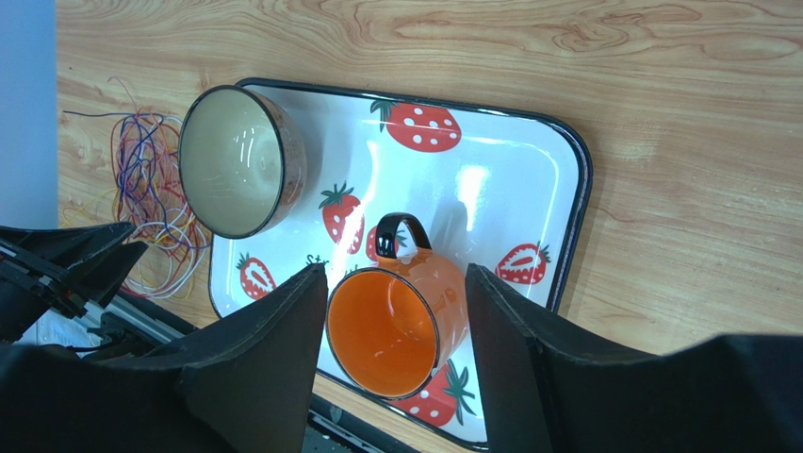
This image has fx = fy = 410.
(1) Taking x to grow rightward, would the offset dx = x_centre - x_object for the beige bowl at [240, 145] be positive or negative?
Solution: positive
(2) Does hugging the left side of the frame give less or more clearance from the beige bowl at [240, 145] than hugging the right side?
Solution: less
